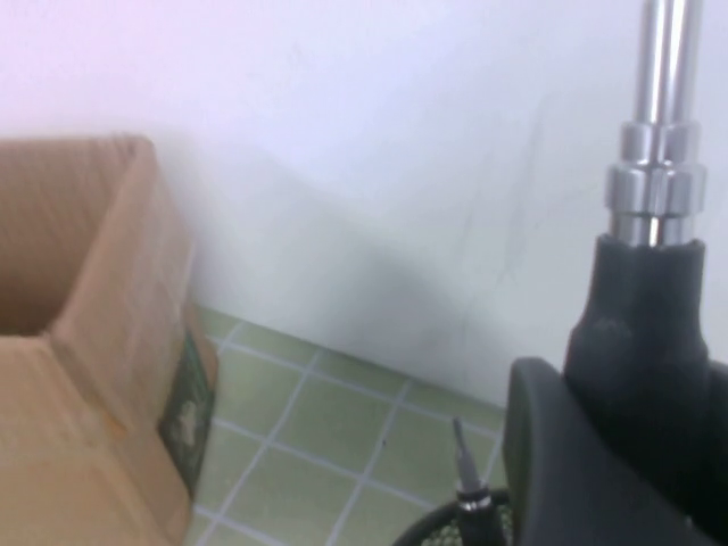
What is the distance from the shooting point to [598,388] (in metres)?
0.102

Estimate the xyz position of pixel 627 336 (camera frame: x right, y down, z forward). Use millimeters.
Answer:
(39, 8, 99)

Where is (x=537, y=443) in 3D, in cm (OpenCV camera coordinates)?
(2.3, 2.1, 8.7)

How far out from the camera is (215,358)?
53.4 centimetres

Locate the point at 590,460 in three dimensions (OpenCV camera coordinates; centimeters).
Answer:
(2.8, 2.2, 8.3)

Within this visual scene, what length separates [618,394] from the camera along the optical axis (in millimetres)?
100

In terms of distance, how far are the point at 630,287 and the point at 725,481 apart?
3.6 cm

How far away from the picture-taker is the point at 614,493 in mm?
75

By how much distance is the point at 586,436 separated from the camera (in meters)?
0.089

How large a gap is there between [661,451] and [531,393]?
2.1cm

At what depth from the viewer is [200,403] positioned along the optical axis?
0.476m

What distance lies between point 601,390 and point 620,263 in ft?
0.062

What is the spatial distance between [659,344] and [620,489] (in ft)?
0.098

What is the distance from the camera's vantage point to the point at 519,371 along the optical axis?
0.376ft

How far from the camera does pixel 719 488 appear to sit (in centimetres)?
10.8

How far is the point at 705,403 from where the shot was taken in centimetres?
10.5
